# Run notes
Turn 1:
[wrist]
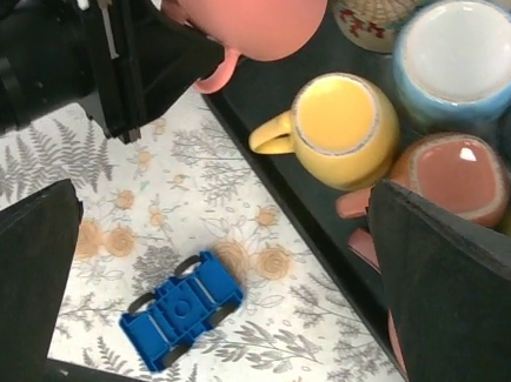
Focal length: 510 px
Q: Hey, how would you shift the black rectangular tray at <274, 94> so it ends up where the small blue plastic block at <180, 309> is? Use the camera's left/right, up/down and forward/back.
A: 8.1 cm to the left, 17.9 cm down, 3.9 cm back
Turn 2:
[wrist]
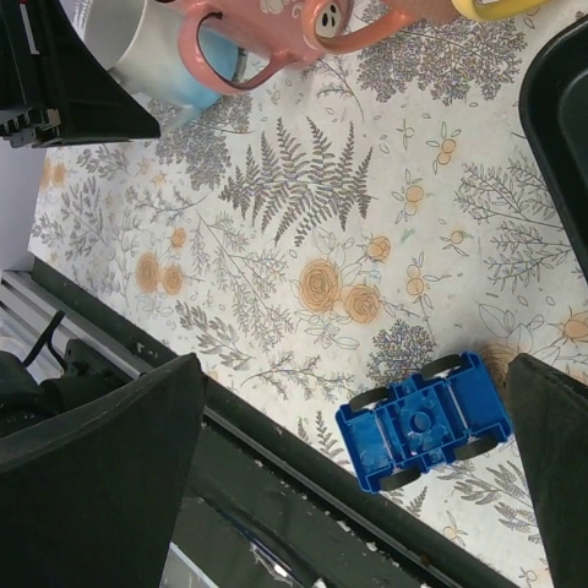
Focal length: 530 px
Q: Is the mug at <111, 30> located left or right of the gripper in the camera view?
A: left
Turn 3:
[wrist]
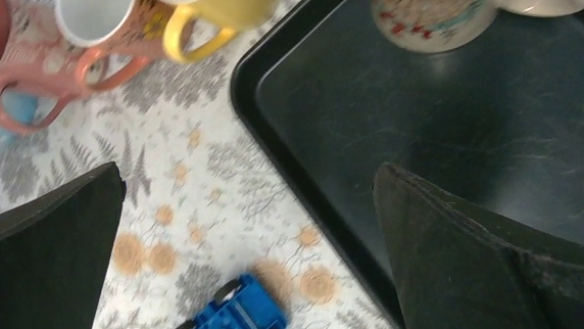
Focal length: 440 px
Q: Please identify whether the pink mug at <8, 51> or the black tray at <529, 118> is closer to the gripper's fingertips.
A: the black tray
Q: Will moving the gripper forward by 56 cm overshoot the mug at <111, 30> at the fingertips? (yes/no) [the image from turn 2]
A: yes
